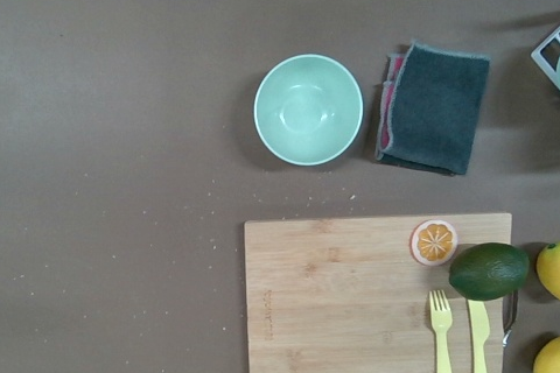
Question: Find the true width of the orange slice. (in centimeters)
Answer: 5.7cm

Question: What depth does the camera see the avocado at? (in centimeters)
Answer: 50.2cm

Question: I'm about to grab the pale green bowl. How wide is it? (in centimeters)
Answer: 11.8cm

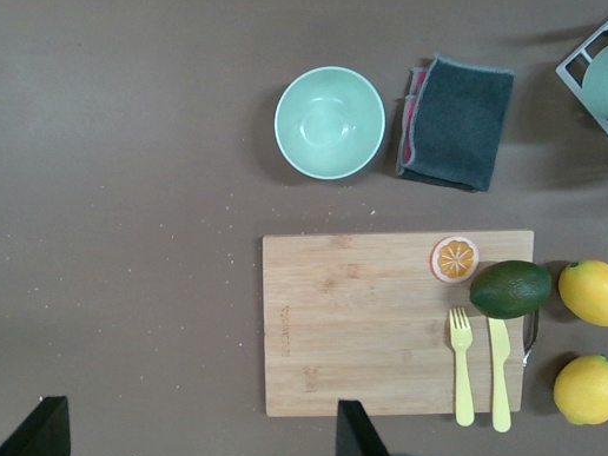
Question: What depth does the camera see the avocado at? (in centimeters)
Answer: 50.0cm

